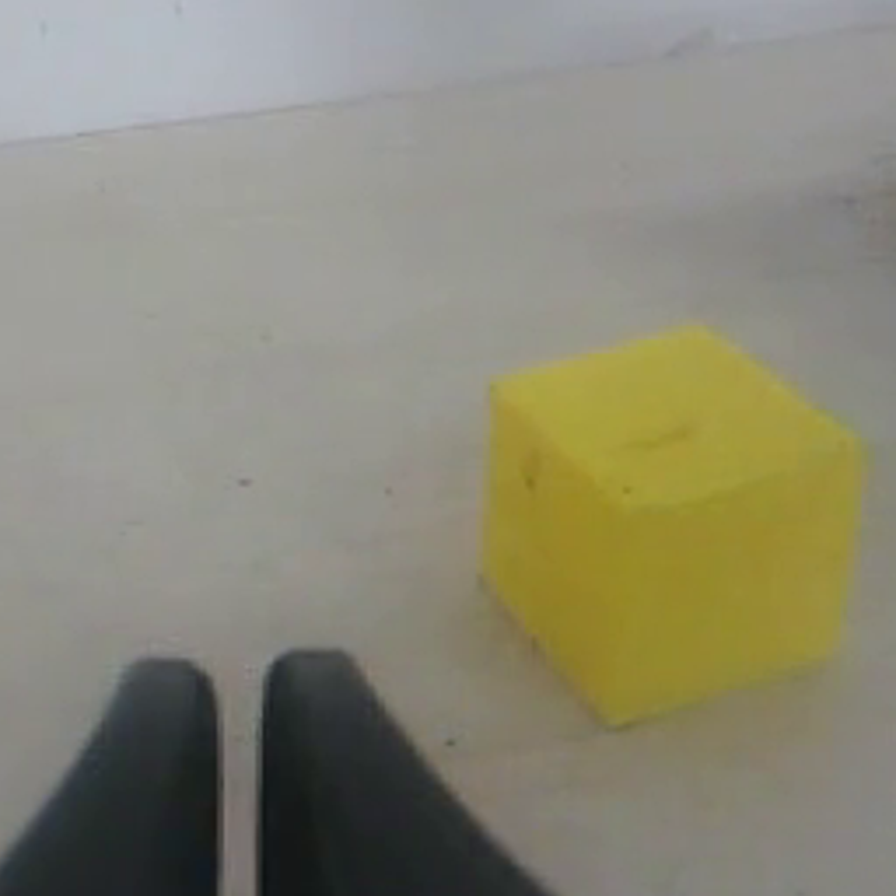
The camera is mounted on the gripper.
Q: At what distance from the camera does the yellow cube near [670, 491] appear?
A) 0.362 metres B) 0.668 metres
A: A) 0.362 metres
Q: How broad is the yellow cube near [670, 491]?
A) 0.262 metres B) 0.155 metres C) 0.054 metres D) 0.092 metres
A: D) 0.092 metres
